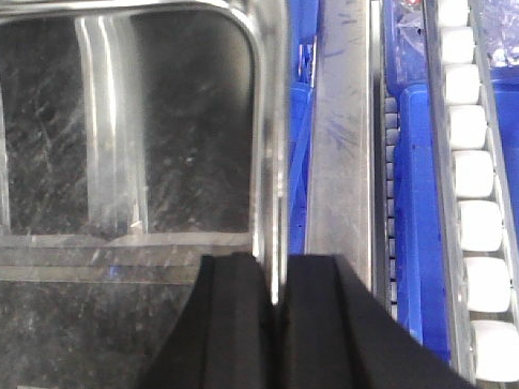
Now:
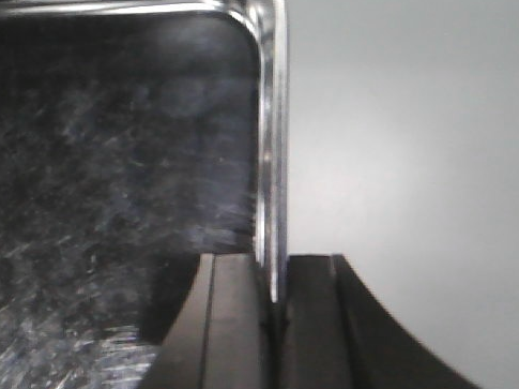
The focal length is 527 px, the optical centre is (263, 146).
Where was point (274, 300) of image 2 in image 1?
[274, 301]
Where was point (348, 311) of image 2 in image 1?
on the gripper
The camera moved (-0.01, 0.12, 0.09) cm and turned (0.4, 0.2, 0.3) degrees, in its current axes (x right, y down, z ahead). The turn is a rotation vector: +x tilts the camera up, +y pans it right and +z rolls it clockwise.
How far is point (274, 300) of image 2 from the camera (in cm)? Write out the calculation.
Same point in image 1: (274, 301)
Lens distortion: small
With the camera's turn undone = (274, 301) rotated by (-0.4, -0.2, -0.3) degrees = (273, 305)
Shift in y = 305 - 300 = 5 px, too small to triangulate
Depth by eye ≈ 10.5 cm
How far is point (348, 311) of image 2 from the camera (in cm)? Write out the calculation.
Same point in image 1: it moves with the camera, so can't triangulate
Depth by eye ≈ 9.4 cm
